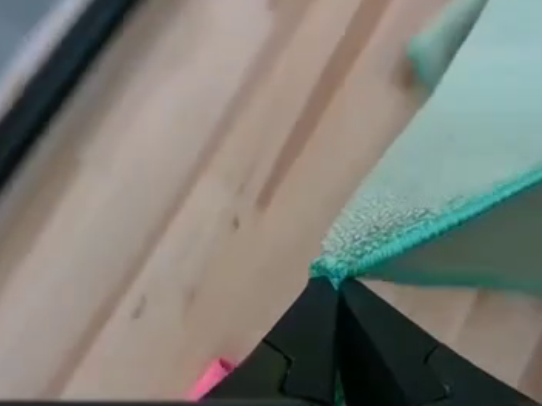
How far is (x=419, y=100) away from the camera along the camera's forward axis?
31.0 cm

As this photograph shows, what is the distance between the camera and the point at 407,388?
0.06 metres

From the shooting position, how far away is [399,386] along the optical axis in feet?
0.20

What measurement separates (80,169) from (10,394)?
130 millimetres

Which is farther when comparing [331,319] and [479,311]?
[479,311]

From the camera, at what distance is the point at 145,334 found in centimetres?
28.1

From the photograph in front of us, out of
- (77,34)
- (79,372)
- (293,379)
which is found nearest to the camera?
(293,379)

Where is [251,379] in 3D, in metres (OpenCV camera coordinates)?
(-0.002, 0.022, 0.063)

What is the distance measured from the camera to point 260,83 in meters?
0.31

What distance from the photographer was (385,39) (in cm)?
31.9

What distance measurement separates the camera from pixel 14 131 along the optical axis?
296mm

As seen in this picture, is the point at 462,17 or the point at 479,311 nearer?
the point at 479,311

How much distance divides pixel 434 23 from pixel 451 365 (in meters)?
0.30

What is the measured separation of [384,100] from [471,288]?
0.413ft

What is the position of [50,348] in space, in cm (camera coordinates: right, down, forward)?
(-12.2, 8.1, 28.0)

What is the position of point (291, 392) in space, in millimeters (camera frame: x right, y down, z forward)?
(3, 23, 60)

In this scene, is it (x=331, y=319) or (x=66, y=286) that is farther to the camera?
(x=66, y=286)

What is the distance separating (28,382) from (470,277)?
0.26 metres

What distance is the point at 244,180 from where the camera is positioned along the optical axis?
300 mm

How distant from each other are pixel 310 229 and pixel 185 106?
0.11 metres

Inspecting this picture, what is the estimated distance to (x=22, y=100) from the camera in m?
0.30

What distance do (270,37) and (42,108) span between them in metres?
0.14

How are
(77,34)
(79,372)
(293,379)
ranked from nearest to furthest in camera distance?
(293,379)
(79,372)
(77,34)
